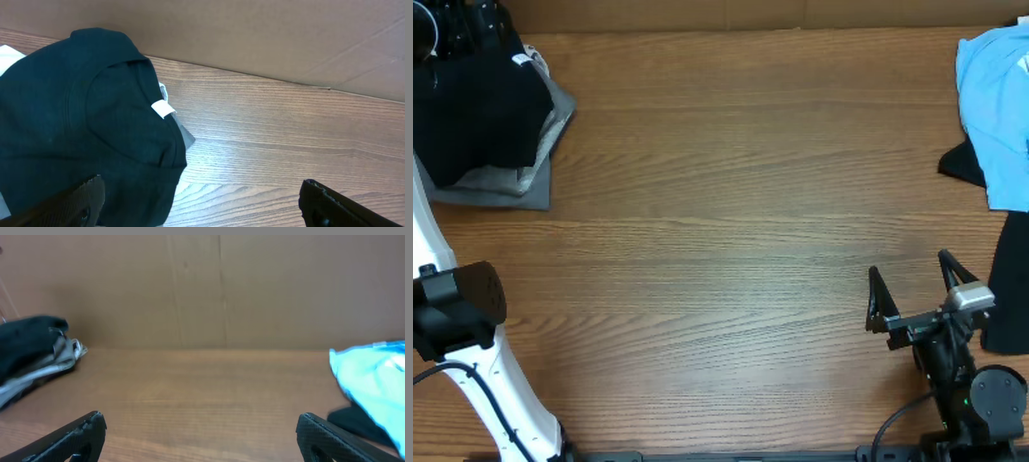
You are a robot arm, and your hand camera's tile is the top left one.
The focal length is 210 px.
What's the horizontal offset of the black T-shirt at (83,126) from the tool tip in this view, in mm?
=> Roughly 146 millimetres left.
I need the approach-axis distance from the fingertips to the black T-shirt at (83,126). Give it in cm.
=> 14.6 centimetres in the pointing direction.
